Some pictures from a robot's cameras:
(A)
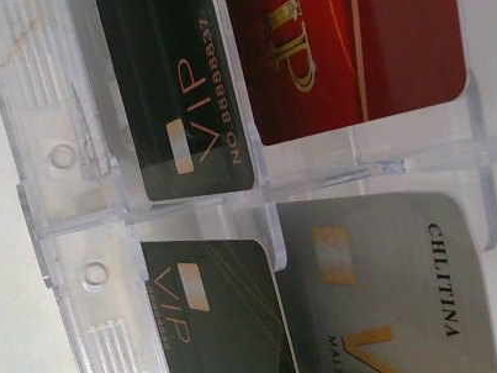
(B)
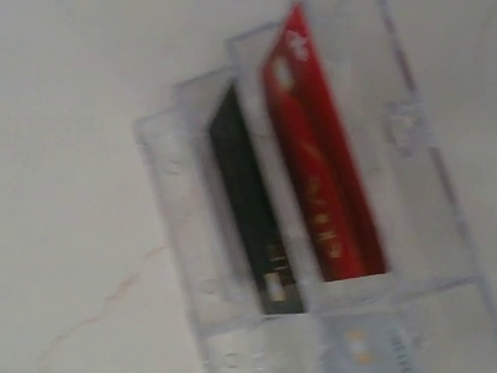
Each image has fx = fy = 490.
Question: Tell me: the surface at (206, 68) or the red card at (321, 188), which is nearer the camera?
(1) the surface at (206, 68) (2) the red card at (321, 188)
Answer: (2)

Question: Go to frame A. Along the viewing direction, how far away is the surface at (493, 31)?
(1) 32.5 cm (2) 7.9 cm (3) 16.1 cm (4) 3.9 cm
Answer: (3)

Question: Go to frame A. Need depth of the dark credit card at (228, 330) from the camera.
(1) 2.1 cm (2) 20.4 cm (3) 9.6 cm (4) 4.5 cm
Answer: (3)

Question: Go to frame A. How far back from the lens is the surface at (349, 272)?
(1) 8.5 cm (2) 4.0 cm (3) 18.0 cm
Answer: (1)

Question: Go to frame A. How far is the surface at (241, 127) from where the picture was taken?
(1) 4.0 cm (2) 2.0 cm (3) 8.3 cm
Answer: (3)

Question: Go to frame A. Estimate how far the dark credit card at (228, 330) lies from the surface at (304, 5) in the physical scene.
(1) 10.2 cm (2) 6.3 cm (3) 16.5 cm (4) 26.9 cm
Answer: (2)

